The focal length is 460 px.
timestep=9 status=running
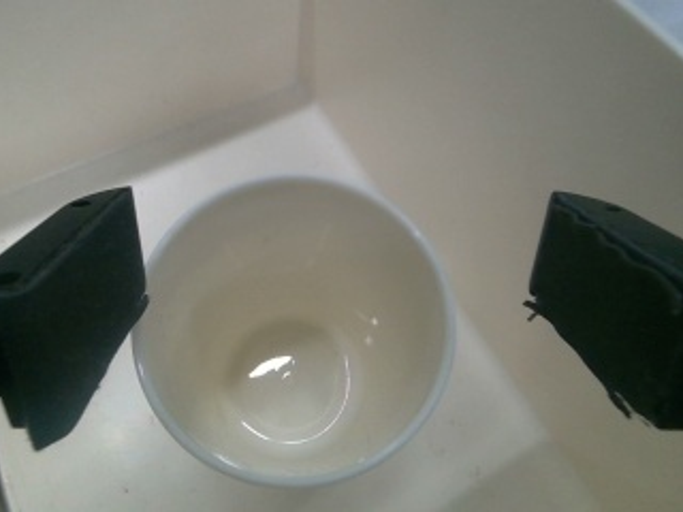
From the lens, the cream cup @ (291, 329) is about 195 mm away.
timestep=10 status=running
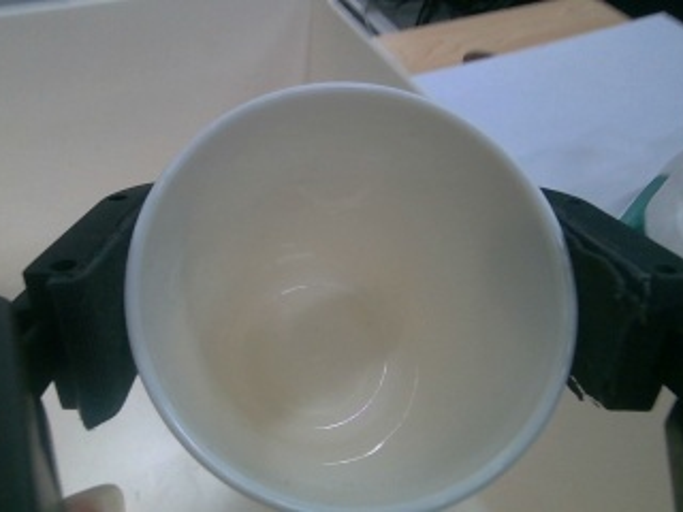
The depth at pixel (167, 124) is 225 mm.
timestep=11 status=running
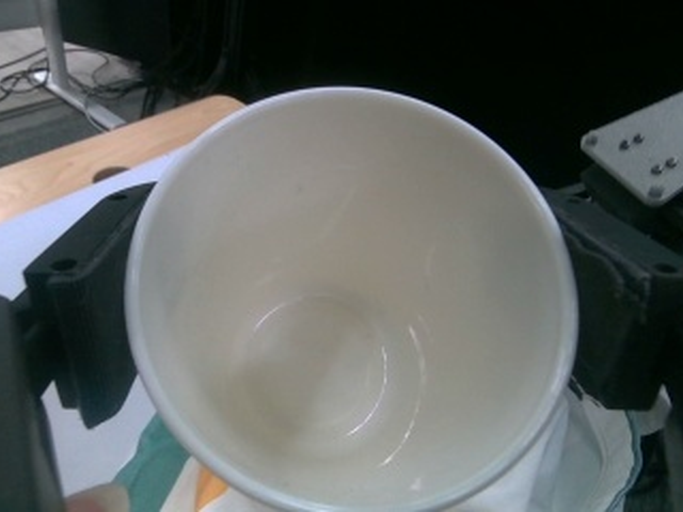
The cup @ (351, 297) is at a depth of 128 mm.
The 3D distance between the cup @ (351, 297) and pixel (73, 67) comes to 2201 mm.
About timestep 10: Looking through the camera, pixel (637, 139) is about 419 mm away.
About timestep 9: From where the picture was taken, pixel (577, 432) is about 183 mm away.
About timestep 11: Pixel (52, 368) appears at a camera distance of 70 mm.
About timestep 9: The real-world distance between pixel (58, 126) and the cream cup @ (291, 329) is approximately 143 mm.
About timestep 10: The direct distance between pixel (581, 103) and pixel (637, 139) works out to 57 mm.
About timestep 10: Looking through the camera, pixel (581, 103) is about 441 mm away.
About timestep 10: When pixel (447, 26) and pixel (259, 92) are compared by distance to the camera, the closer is pixel (259, 92).
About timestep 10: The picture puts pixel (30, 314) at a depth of 68 mm.
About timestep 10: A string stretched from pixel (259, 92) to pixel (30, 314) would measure 192 mm.
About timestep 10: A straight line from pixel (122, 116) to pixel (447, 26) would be 445 mm long.
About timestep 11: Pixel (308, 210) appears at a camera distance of 111 mm.
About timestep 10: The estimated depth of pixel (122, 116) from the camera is 211 mm.
